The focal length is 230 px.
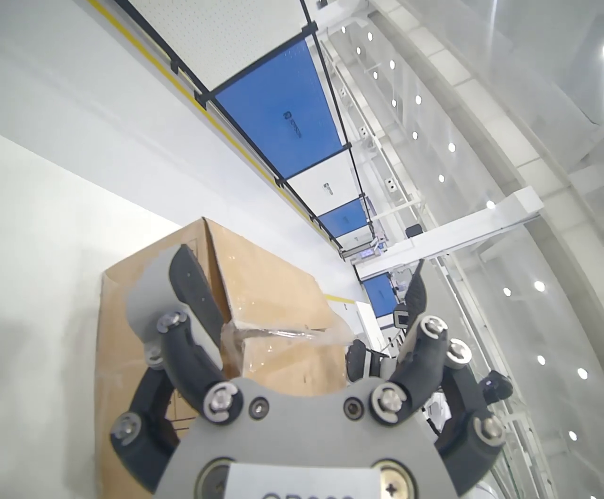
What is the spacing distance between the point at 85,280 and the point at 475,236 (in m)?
8.298

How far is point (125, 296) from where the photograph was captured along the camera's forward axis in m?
0.230

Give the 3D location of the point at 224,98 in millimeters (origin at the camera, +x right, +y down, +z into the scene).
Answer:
(-780, -1403, 2036)

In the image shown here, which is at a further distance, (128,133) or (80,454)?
(128,133)

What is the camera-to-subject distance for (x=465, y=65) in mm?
6931

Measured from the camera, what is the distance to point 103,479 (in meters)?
0.177

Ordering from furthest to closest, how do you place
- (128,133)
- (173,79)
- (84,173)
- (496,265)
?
(496,265), (173,79), (128,133), (84,173)

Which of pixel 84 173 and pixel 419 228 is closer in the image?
pixel 84 173

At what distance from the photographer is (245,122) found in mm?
2299

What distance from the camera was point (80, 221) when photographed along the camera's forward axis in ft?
0.833

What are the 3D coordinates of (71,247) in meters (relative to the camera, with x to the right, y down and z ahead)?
(-0.264, -0.003, 0.236)

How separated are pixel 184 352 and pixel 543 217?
8.892 meters

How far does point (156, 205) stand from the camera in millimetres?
1126

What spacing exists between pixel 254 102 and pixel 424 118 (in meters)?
8.552

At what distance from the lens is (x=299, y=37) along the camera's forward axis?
1746 millimetres

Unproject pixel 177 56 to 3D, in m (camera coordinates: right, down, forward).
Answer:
(-1.018, -1.495, 1.642)

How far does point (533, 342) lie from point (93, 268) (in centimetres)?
1107.5

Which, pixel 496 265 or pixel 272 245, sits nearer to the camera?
pixel 272 245

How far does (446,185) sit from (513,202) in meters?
2.575

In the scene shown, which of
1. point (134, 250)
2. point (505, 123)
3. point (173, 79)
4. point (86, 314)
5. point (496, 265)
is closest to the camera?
point (86, 314)

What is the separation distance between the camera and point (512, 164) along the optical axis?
6257 millimetres

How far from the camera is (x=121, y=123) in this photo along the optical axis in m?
1.094

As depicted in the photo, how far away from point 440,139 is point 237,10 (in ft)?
29.082
